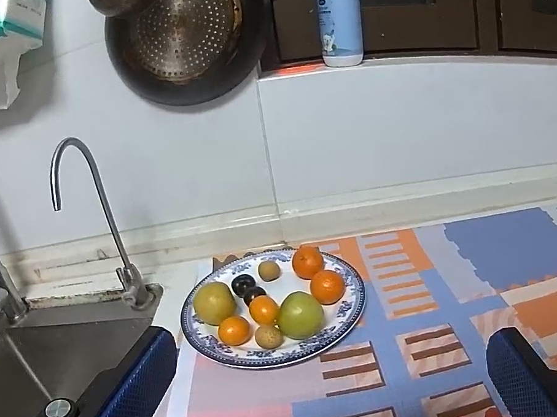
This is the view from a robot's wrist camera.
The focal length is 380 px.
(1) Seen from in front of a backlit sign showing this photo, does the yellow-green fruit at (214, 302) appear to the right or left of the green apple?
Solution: left
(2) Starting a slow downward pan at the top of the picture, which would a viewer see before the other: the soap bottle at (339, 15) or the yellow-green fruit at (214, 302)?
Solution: the soap bottle
